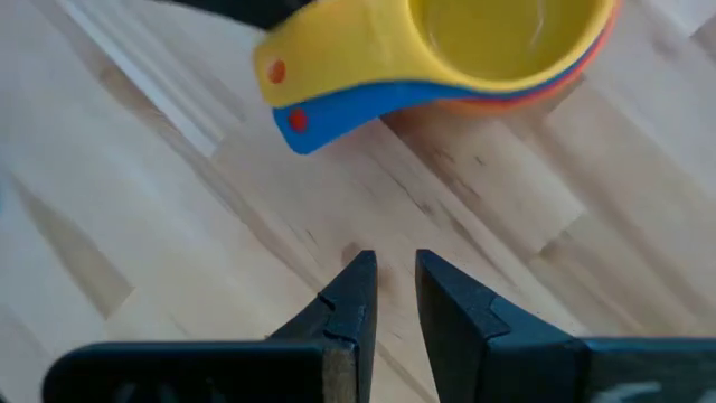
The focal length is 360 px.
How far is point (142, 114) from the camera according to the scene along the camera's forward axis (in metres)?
0.22

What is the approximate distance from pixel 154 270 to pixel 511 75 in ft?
0.74

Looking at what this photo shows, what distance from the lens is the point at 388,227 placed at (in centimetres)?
20.3

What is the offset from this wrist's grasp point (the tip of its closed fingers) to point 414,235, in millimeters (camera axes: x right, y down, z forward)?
(17, 0, 92)

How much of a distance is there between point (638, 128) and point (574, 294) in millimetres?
92

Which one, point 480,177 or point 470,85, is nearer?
point 470,85

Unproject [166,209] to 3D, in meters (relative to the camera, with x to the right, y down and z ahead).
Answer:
(-0.122, 0.004, 0.220)

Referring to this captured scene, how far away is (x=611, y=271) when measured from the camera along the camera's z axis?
0.19 m

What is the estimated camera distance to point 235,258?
0.712ft

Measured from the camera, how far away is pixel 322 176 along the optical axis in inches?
8.08

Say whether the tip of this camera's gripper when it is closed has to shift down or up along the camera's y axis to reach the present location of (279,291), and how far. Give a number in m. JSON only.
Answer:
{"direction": "down", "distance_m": 0.034}

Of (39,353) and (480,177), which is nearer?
(480,177)

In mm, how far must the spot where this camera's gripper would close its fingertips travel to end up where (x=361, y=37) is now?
84

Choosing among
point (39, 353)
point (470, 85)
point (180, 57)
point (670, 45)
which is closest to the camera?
point (470, 85)

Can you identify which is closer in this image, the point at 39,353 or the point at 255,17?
the point at 255,17

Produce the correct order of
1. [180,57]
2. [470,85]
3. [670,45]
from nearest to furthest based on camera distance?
[470,85] → [670,45] → [180,57]

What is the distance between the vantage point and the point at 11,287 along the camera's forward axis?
24.1 centimetres

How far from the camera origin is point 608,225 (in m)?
0.19

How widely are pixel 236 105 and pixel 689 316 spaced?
269 mm

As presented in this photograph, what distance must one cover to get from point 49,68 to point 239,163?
0.14 metres

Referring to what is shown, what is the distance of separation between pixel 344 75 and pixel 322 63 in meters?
0.01

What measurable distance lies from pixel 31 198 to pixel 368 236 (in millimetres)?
222

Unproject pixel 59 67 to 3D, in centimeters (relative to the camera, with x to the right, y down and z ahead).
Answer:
(-18.9, -8.4, 22.2)

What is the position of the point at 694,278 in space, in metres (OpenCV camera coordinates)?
(0.169, 0.039, 0.183)

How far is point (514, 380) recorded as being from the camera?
0.05 metres

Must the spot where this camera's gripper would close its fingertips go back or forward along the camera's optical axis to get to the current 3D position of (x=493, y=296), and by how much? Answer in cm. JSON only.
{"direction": "back", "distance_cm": 3.4}

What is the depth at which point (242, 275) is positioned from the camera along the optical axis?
0.22 meters
